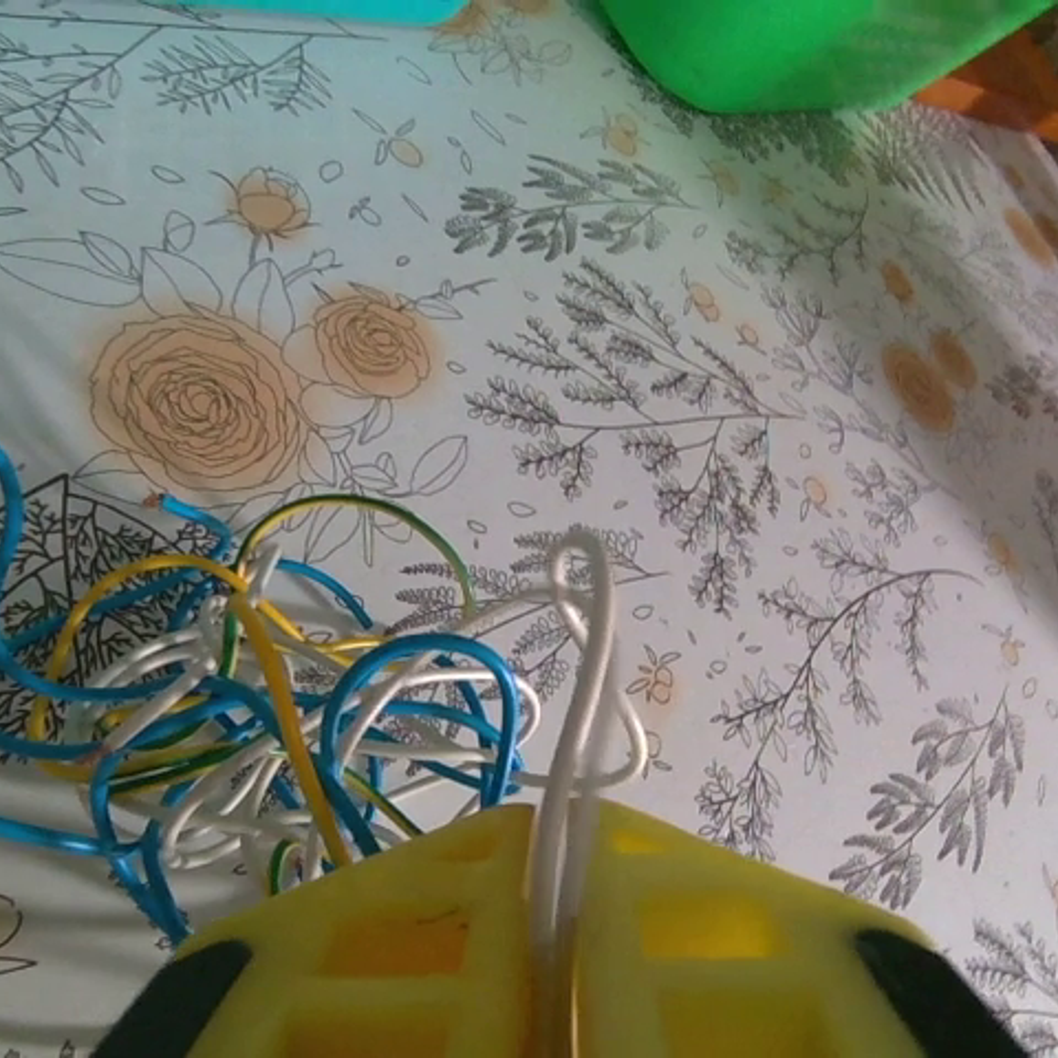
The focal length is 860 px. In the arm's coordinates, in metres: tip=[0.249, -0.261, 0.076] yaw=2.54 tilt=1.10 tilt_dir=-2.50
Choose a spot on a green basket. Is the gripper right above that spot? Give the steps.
Green basket: pixel (737, 56)
Spot straight below the gripper: (354, 911)
Offset right in the picture ≈ 0.088 m
Offset up in the picture ≈ 0.262 m
Picture right, in the arm's axes = (cos(yaw), sin(yaw)) = (cos(2.54), sin(2.54)) = (-0.824, 0.566)
Picture up, in the arm's axes = (-sin(yaw), cos(yaw)) = (-0.566, -0.824)
Move = offset right · picture right + offset up · picture up = 0.088 · (-0.824, 0.566) + 0.262 · (-0.566, -0.824) = (-0.221, -0.166) m
Goal = tip + move = (0.249, -0.261) + (-0.221, -0.166) = (0.028, -0.427) m
Distance to move = √((-0.221)² + (-0.166)²) = 0.276 m
Lined up (within 0.02 m)? 0.276 ≥ 0.02, so no
